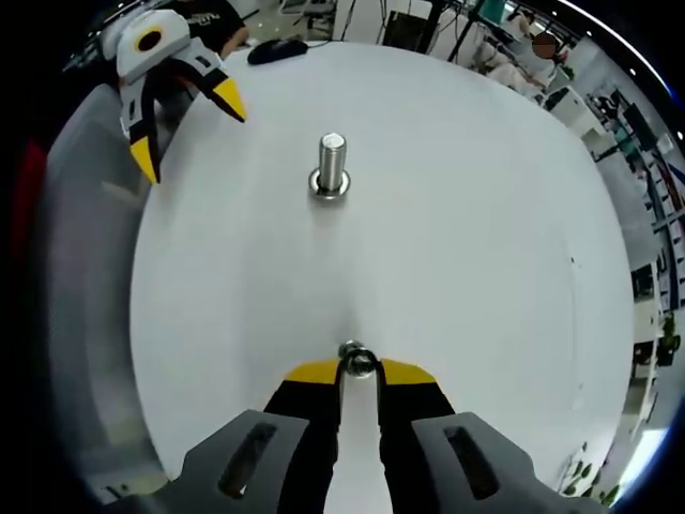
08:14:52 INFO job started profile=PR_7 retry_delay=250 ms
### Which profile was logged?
The logged profile is PR_7.

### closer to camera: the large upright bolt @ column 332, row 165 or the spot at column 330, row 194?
The large upright bolt @ column 332, row 165

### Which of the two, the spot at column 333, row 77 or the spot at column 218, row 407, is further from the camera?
The spot at column 333, row 77

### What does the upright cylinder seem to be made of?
It seems to be made of shiny metal.

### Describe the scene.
A fisheye view shows a white table with a shiny cylindrical part standing upright on it, and a gripper in the foreground holding another small shiny part. A second gripper reaches in from the upper left. A cluttered indoor workspace is visible in the background.

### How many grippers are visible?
There are two grippers visible.

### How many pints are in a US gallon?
There are 8 US pints in a US gallon.

